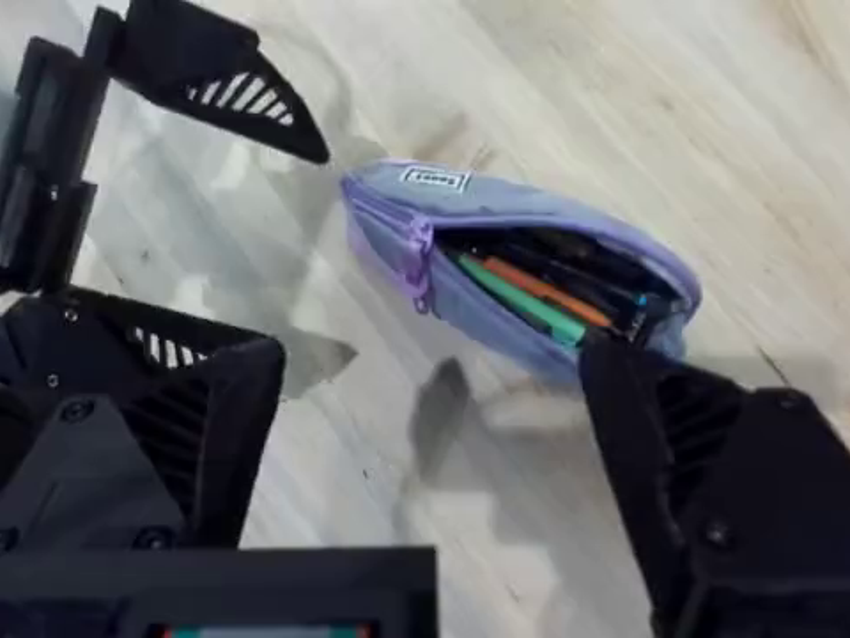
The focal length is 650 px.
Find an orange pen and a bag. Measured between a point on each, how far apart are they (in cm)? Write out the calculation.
Orange pen: at (519, 277), depth ≈ 38.3 cm
Bag: at (452, 229), depth ≈ 35.1 cm
Offset in the image plane ≈ 4.8 cm
Depth offset = 38.3 − 35.1 = 3.2 cm
Straight-line distance = √(offset in the image plane² + depth offset²) = √(4.8² + 3.2²) = 5.8 cm
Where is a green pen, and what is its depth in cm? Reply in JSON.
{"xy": [567, 328], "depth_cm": 37.0}
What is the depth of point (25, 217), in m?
0.270
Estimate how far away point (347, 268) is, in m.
0.447
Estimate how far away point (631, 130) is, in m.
0.413
